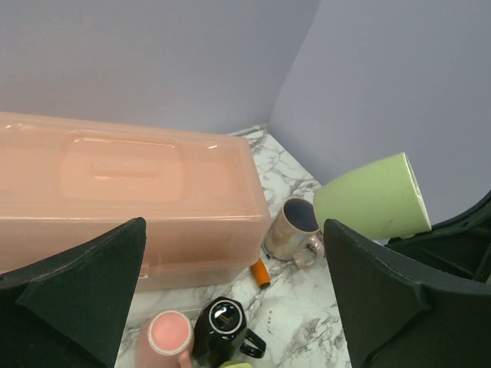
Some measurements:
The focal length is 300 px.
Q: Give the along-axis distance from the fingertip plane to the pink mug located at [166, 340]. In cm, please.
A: About 1.4 cm along the axis.
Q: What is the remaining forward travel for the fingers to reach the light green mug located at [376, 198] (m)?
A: About 0.094 m, forward only.
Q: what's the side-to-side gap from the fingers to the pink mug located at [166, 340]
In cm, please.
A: 9.9 cm left, more or less.
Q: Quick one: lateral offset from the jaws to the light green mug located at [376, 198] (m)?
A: Close to 0.129 m right.
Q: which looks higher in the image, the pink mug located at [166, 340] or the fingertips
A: In the image, the fingertips appear higher than the pink mug located at [166, 340].
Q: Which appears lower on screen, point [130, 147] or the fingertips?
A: The fingertips are lower in the image.
